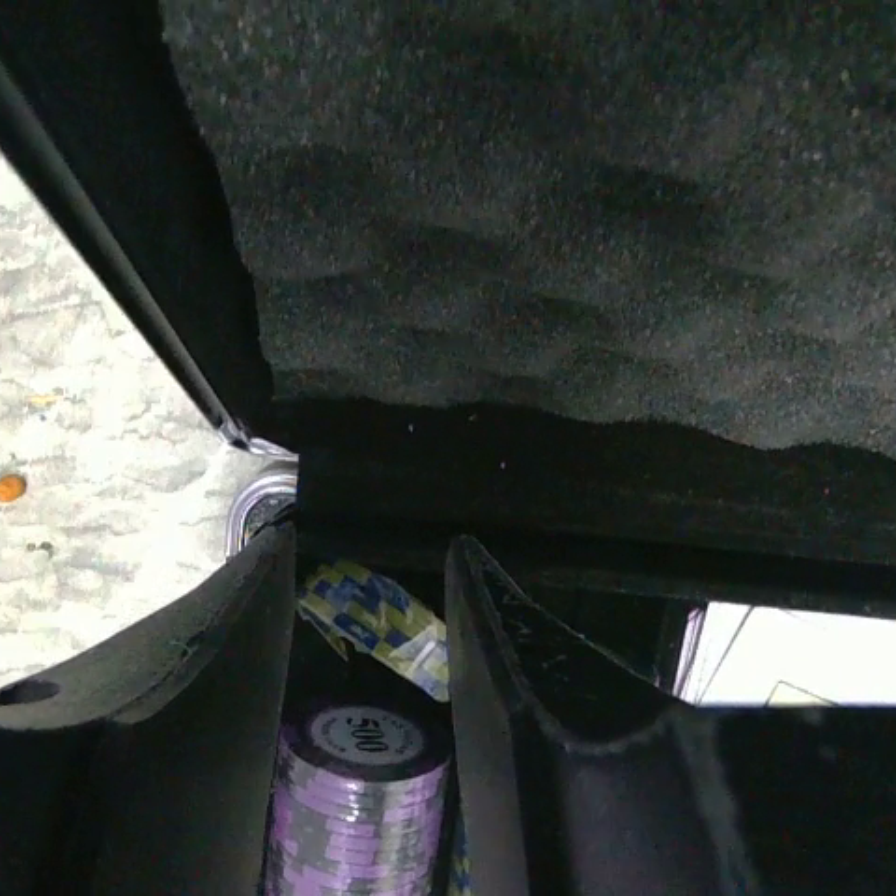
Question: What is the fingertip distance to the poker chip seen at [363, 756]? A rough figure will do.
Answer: 0.05 meters

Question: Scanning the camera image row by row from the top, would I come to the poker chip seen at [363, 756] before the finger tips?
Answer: no

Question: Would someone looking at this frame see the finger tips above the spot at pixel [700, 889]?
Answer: yes

